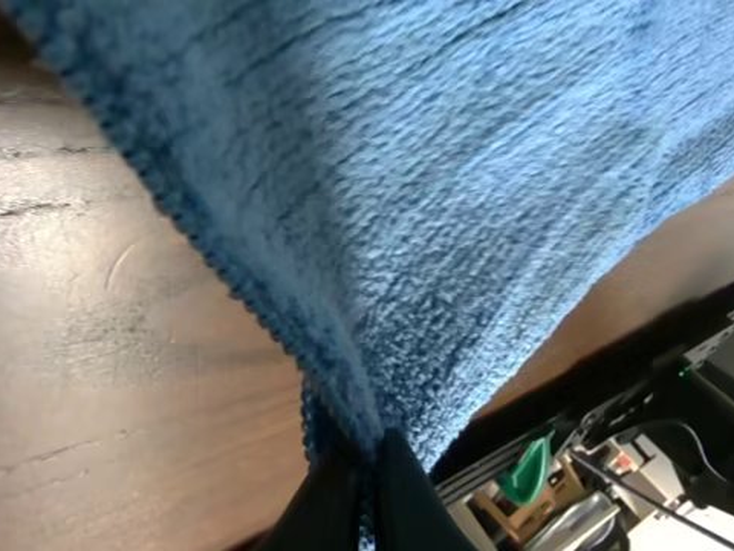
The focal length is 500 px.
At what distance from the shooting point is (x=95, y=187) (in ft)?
0.301

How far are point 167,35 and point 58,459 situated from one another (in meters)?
0.117

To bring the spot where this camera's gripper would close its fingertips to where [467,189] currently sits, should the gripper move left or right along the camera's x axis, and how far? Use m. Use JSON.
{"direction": "right", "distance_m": 0.029}

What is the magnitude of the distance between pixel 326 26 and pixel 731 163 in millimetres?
206

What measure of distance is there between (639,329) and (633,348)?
17 mm

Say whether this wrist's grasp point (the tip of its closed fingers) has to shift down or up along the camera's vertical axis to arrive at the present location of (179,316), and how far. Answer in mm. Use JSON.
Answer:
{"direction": "up", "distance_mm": 24}

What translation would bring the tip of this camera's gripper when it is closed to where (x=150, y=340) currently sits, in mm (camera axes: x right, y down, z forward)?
(-52, -18, 28)

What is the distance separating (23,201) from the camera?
8.6 cm

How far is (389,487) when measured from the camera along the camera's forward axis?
6.9 centimetres

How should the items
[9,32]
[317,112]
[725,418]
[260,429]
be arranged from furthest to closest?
[725,418], [260,429], [317,112], [9,32]

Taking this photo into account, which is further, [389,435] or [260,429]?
[260,429]

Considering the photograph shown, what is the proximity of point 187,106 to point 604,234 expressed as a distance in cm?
16.1

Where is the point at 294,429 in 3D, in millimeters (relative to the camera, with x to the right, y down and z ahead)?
(-28, 59, 191)

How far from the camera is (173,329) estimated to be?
0.125m

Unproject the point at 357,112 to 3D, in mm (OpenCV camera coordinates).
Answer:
(-2, -34, 104)

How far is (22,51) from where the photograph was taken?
2.86 inches

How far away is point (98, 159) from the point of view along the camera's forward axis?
0.089 m

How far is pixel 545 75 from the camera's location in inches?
4.99

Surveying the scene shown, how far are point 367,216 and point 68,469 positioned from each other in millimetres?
109

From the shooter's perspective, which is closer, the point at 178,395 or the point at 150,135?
the point at 150,135

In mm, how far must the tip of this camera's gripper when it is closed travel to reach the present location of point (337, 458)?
18

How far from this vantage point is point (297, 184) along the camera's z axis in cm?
10.4

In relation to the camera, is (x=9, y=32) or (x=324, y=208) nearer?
(x=9, y=32)

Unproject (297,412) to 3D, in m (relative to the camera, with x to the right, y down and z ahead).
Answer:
(-0.026, 0.051, 0.184)

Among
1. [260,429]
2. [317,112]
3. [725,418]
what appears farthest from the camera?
[725,418]

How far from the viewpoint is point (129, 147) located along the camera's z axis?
80 millimetres

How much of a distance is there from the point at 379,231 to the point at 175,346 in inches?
2.40
